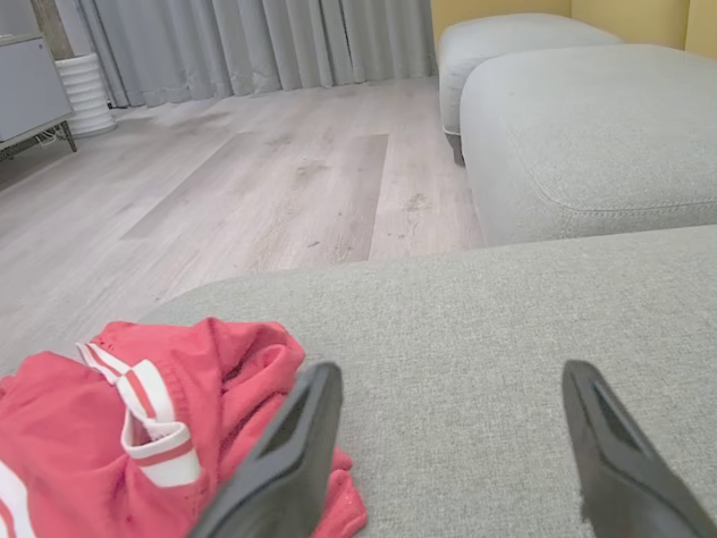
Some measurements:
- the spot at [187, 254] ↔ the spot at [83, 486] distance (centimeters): 138
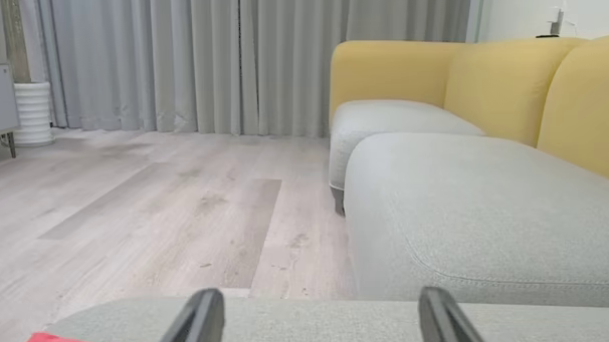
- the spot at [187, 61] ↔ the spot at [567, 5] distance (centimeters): 250
